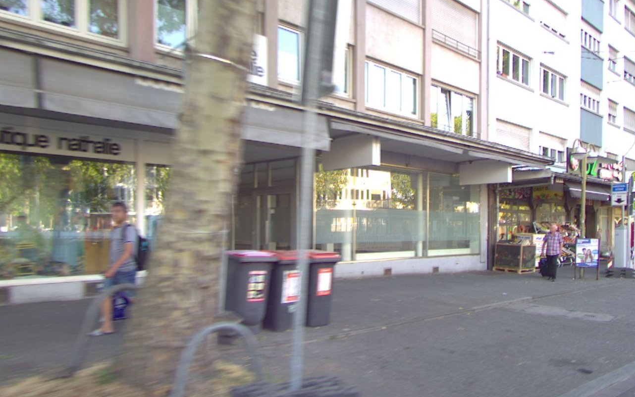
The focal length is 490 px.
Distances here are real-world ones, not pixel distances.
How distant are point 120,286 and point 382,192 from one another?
1793 centimetres

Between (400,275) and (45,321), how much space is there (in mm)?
8955

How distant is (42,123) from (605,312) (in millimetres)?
10333

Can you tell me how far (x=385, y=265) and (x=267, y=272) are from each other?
25.9 ft

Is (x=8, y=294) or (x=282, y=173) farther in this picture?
(x=282, y=173)

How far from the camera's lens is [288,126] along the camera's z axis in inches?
345

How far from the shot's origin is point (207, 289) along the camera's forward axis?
3726mm

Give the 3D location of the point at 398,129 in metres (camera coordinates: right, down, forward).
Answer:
(1.78, -1.45, 10.82)

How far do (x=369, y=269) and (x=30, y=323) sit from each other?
8.62m

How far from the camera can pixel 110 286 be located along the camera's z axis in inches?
161

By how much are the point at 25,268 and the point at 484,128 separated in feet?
47.5

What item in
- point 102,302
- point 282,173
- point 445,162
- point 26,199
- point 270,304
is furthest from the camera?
point 282,173

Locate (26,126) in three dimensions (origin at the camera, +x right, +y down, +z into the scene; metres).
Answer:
(-4.70, -1.11, 8.14)

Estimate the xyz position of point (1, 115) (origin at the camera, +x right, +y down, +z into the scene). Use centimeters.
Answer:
(-493, -124, 789)

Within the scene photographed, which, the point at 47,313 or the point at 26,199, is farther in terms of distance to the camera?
the point at 26,199

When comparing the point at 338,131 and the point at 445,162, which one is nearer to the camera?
the point at 338,131

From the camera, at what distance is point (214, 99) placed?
3.55 meters

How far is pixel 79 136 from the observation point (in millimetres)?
8701

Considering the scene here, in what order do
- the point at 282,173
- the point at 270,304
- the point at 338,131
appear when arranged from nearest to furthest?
1. the point at 270,304
2. the point at 338,131
3. the point at 282,173

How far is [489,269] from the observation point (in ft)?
55.3

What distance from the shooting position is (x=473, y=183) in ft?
57.6

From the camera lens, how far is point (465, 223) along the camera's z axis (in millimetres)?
16449

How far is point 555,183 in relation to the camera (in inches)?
646
